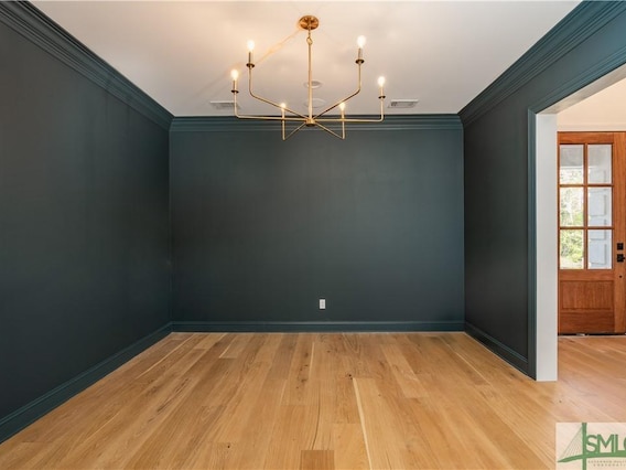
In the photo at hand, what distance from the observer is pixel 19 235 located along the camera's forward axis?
221cm

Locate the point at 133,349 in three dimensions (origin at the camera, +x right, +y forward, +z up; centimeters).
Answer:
(-183, 352, -117)

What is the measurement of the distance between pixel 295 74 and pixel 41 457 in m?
3.26

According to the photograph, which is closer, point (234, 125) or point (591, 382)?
point (591, 382)

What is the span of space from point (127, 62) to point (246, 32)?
1.21 metres

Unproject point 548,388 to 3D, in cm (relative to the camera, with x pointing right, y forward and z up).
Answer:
(186, 269, -121)

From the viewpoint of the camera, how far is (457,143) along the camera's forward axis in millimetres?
4387

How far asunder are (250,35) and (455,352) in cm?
348

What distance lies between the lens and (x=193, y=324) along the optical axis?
4426mm

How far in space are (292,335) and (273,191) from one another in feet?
6.02

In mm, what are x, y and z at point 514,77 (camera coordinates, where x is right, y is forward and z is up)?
(1812, 3066, 1414)

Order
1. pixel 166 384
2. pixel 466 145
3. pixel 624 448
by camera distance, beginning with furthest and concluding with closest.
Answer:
pixel 466 145, pixel 166 384, pixel 624 448

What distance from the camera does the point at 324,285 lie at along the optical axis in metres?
4.40

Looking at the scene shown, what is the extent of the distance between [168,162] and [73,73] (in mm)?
1743

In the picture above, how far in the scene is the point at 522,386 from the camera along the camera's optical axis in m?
2.74

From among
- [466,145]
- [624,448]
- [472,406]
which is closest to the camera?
[624,448]

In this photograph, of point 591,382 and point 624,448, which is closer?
point 624,448

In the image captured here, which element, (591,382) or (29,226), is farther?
(591,382)

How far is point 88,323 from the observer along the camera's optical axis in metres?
2.86

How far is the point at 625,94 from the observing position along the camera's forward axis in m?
4.05

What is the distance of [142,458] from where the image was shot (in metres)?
1.92

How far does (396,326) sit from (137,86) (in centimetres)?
398

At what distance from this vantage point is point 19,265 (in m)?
2.21
